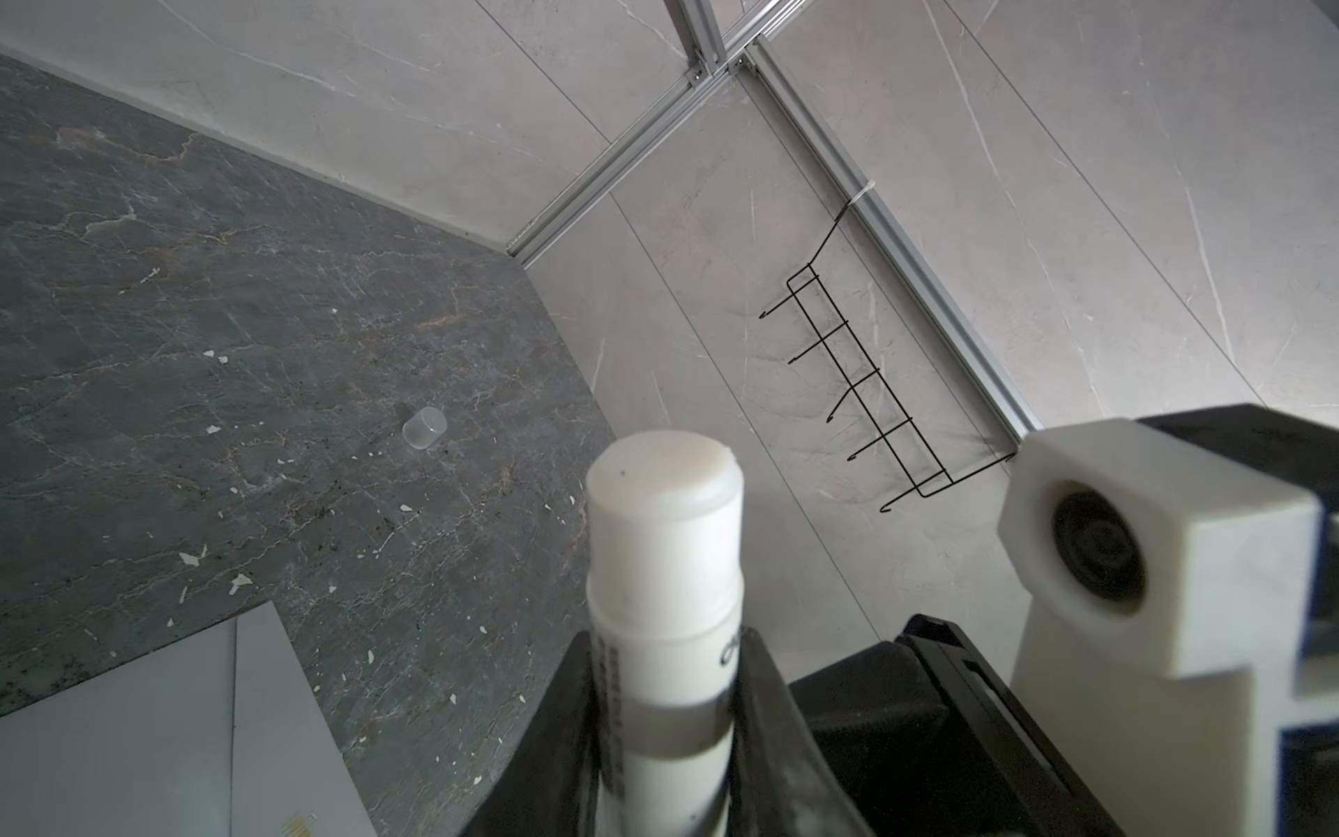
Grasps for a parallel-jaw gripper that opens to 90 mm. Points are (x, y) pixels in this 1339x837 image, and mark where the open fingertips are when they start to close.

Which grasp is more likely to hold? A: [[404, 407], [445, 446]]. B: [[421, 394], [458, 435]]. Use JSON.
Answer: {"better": "A", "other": "misses"}

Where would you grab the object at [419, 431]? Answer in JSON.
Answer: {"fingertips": [[400, 411], [441, 453]]}

